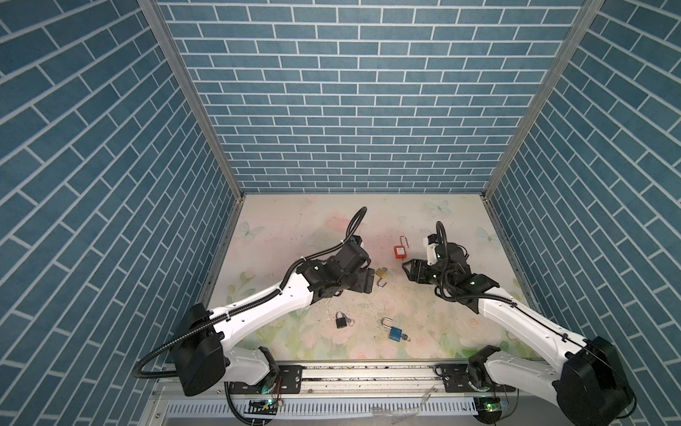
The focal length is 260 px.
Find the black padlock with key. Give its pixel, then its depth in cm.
(342, 321), 85.5 cm
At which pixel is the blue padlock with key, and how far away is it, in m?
(396, 334), 0.829 m
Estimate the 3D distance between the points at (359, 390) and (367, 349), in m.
0.111
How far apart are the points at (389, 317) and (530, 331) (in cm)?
45.7
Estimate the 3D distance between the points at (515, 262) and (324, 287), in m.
0.896
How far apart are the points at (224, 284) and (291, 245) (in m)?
0.274
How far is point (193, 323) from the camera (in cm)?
41.3
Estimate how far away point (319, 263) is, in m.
0.581
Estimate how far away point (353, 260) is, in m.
0.594
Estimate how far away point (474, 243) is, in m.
1.074
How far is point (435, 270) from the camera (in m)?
0.723
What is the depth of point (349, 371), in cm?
78.0
